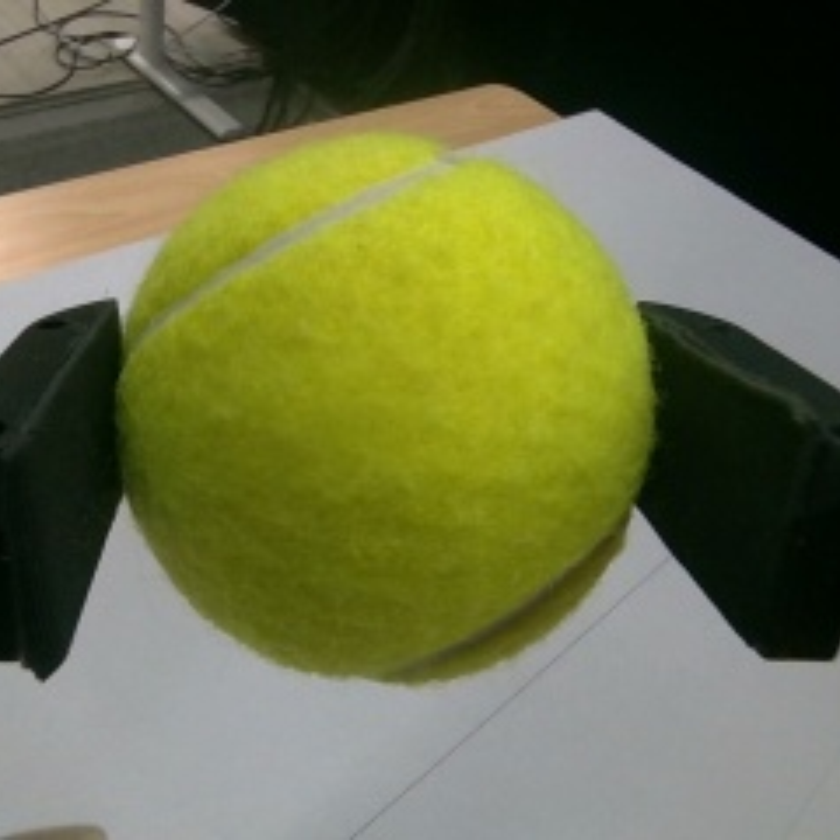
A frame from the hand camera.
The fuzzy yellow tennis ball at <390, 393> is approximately 7 cm in width.
